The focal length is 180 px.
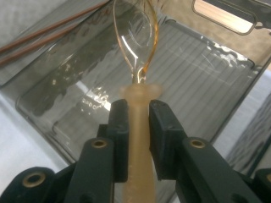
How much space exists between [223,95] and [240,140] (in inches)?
2.32

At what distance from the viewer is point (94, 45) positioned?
0.217 metres

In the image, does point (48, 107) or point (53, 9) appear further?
point (53, 9)

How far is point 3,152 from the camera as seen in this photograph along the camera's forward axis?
21.6cm

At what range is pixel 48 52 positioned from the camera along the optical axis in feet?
0.624

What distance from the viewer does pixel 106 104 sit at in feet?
0.798

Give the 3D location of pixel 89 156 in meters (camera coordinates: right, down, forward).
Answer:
(-0.016, 0.019, 0.062)

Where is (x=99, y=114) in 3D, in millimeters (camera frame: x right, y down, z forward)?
(-47, 17, 237)

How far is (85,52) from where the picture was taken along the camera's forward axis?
0.678 feet

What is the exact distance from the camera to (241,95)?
0.248 meters

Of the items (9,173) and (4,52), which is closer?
(9,173)

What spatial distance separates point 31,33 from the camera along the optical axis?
303 millimetres

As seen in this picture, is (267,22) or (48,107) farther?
(267,22)

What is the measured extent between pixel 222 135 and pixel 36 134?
23.0 cm

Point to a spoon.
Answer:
(135, 42)

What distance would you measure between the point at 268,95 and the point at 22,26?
0.389 m

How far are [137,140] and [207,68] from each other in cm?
21.4

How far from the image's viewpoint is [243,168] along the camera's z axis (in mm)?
145
